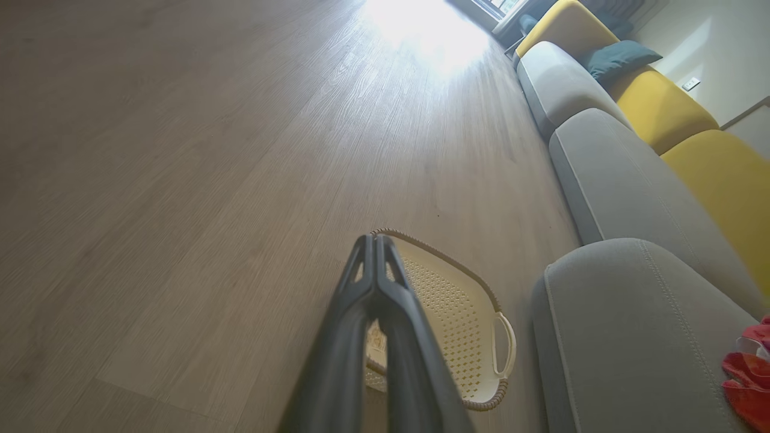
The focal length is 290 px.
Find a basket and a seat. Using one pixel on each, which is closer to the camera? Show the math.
Basket: pixel (463, 325), depth ≈ 57.0 cm
Seat: pixel (631, 325), depth ≈ 51.7 cm
Comparison: 51.7 < 57.0
Closer to the camera: seat
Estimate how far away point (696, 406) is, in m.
0.39
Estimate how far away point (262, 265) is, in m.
0.52
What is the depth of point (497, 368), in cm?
46.8
